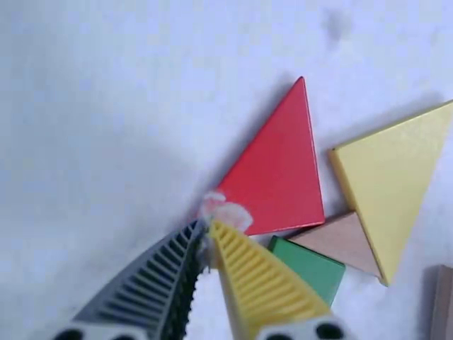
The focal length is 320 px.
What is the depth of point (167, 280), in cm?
9.3
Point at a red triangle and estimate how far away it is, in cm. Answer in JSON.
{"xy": [277, 173], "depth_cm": 14.1}
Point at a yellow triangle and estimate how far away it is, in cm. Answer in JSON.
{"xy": [389, 177], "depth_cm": 14.5}
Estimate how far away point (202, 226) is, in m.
0.119
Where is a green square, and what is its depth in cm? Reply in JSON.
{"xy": [311, 266], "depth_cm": 14.2}
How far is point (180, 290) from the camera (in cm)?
9.2
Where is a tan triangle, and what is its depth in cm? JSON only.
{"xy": [341, 241], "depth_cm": 14.4}
